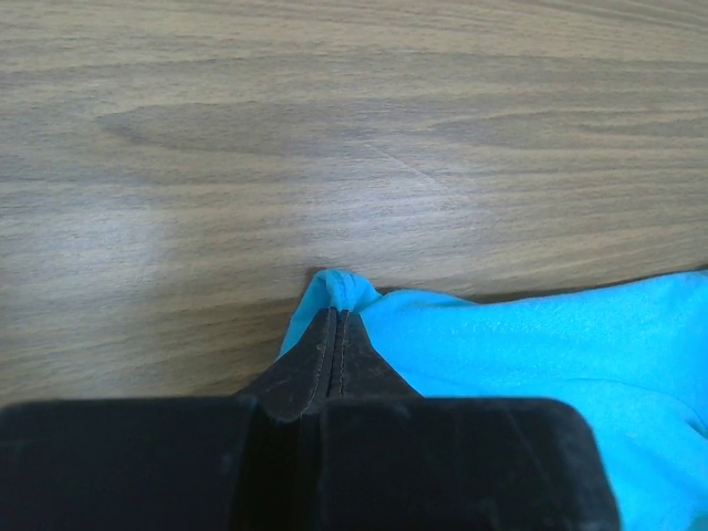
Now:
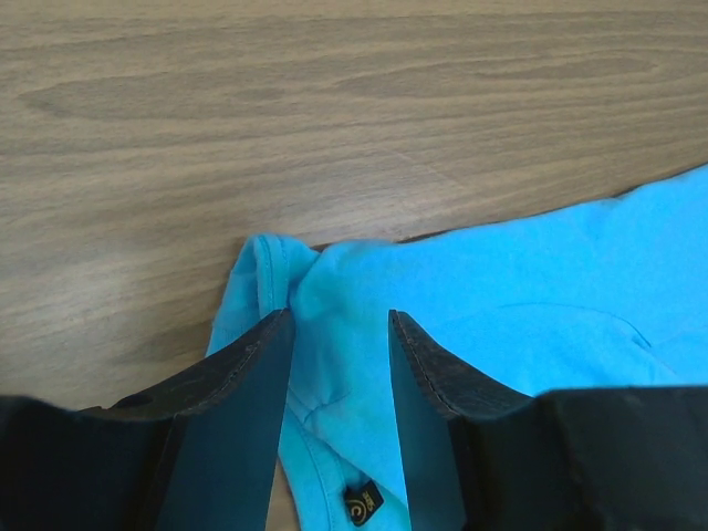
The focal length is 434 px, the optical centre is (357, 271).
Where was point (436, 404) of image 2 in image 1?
on the gripper
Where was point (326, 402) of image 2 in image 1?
hidden
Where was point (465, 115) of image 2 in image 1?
[560, 171]
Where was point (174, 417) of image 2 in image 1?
on the gripper
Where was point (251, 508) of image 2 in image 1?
on the gripper
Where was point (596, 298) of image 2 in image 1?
[663, 380]
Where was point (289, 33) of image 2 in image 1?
[390, 66]
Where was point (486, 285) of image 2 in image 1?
[553, 360]
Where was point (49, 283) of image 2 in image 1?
[106, 322]
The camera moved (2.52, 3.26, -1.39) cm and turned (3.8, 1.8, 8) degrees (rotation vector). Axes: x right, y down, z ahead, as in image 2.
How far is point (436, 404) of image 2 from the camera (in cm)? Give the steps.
Same point in image 1: it moves with the camera, so can't triangulate
Depth by eye ~ 6.9 cm
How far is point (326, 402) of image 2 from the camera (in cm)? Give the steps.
Same point in image 1: hidden, so can't triangulate
Depth by eye ~ 17.2 cm
